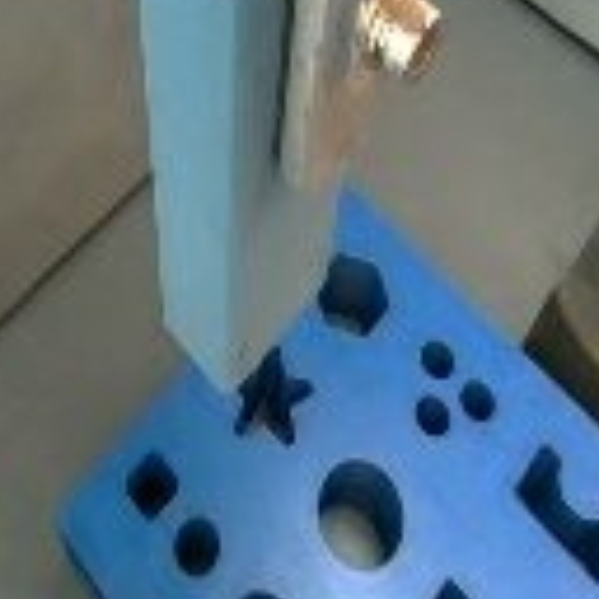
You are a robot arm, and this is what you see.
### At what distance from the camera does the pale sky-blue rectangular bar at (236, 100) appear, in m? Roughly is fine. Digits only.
0.13

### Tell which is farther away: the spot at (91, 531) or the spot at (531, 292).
spot at (531, 292)

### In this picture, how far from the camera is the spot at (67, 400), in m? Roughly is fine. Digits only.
0.43

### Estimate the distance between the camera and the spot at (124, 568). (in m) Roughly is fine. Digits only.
0.35

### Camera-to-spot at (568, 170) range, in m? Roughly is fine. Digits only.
0.55

